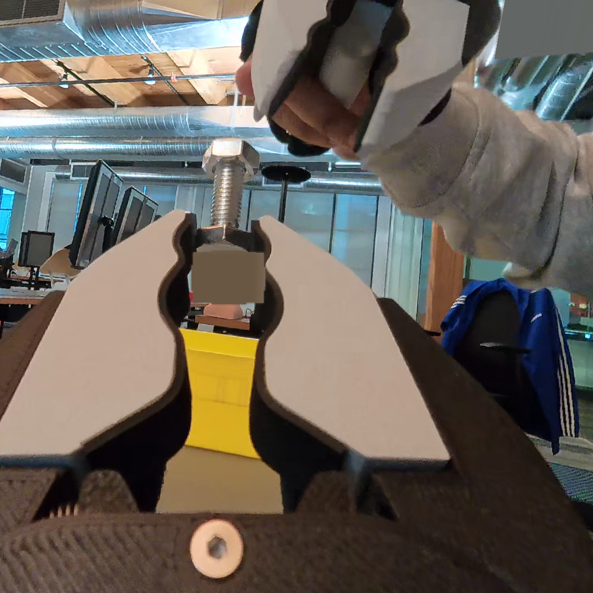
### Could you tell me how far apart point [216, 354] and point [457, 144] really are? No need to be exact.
around 29 cm

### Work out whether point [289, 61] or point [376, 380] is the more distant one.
point [289, 61]

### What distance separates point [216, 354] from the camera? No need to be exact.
around 46 cm

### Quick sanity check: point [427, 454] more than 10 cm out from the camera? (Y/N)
N

